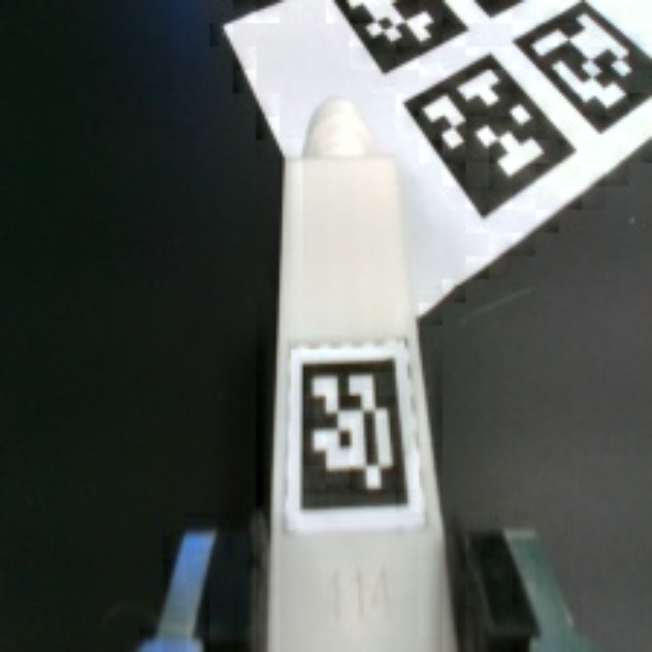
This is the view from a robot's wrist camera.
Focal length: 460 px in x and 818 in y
Question: am i right that pixel (74, 97) is further from camera than pixel (586, 627)
Reply YES or NO.
Answer: YES.

Question: Which of these is closer to the viewer: the white desk leg @ (350, 321) or the marker board @ (496, 103)? Tell me briefly.
Answer: Going with the white desk leg.

Question: Camera-to-pixel (251, 129) range? A rough figure will do. Answer in a sentence.
Answer: That's 0.18 m.

Question: I want to know how far pixel (362, 470) is from the camera. A rough figure will do. Answer in a sentence.
Answer: It's 0.09 m away.

Question: Distance between pixel (560, 213) and the white desk leg @ (350, 321) please
A rough figure will do. Tell me briefly.
Answer: Approximately 0.11 m.

Question: Tell me the distance between the camera and pixel (560, 213). A rough figure will do. Answer in a sentence.
Answer: It's about 0.16 m away.

